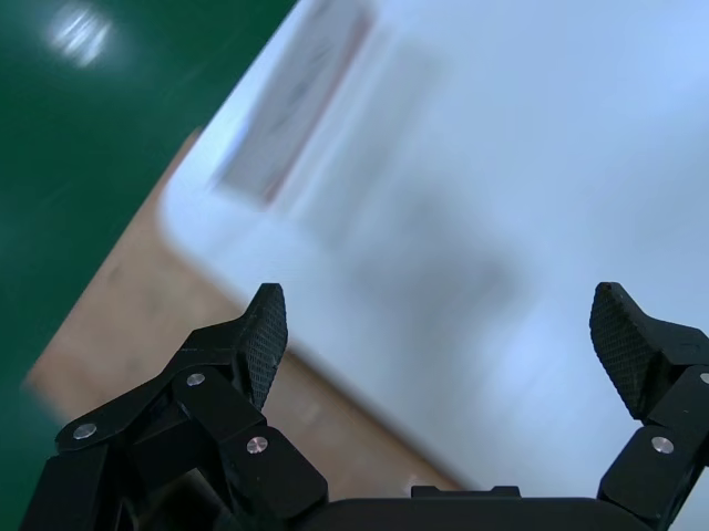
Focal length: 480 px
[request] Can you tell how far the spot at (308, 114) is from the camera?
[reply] 32.9 centimetres
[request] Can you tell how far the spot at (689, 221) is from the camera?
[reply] 30.7 centimetres
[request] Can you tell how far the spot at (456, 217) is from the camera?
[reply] 32.7 centimetres
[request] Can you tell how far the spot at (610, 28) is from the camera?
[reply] 31.7 centimetres
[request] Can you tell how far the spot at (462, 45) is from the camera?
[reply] 33.2 centimetres
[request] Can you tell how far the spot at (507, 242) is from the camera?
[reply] 32.3 centimetres
